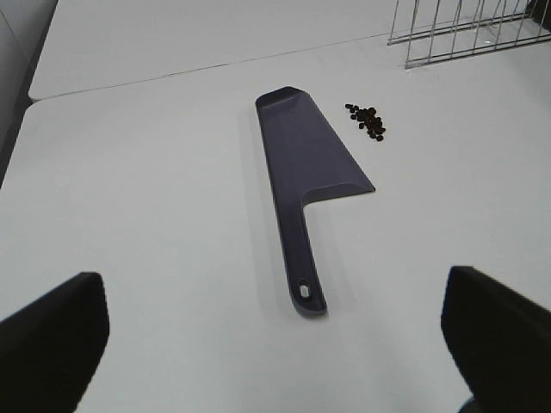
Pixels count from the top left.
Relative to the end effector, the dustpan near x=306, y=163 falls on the right.
